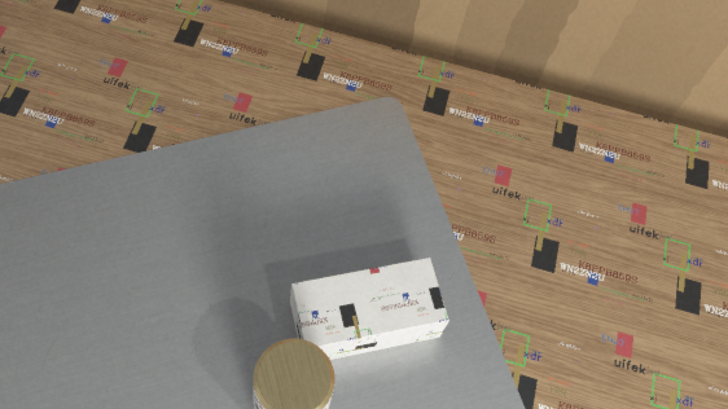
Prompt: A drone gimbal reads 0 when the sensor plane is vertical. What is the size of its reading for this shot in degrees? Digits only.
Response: 64

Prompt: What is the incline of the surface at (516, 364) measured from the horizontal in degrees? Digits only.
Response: 1

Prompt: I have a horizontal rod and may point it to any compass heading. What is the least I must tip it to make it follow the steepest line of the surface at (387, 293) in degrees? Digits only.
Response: 0

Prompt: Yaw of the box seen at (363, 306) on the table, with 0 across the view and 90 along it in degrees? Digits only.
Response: 14

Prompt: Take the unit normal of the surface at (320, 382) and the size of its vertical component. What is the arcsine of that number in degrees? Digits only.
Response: 90

